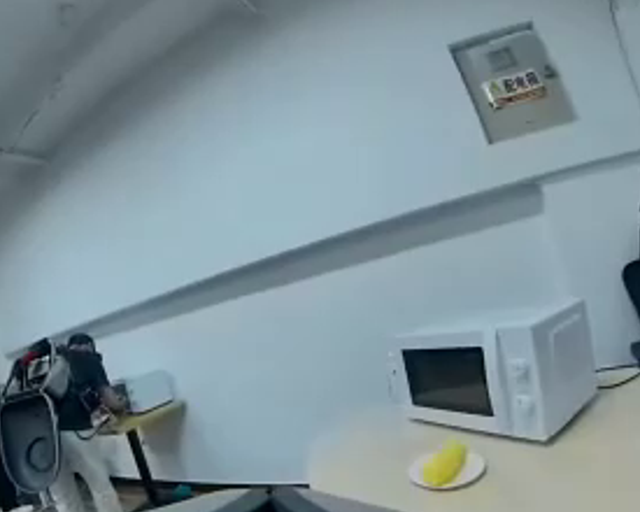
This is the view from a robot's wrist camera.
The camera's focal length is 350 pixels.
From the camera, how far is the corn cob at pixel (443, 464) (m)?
Approx. 0.59 m

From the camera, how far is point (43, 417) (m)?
Approx. 1.19 m

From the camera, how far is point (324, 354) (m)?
Approx. 1.93 m

